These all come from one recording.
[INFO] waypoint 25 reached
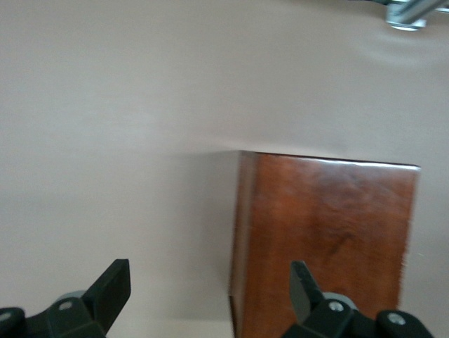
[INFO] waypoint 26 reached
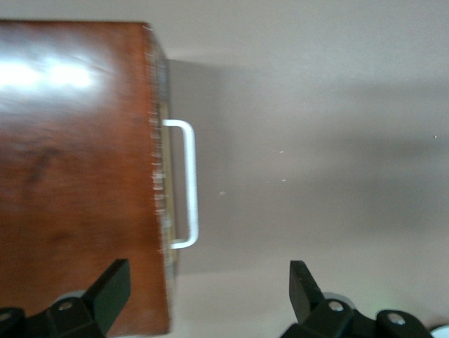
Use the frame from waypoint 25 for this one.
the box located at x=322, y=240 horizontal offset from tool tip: right 6.2 inches
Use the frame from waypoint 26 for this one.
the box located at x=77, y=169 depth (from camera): 10.6 inches
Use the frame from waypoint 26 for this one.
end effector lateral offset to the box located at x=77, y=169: left 5.4 inches
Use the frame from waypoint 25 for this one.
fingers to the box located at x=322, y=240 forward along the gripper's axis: 9.9 inches
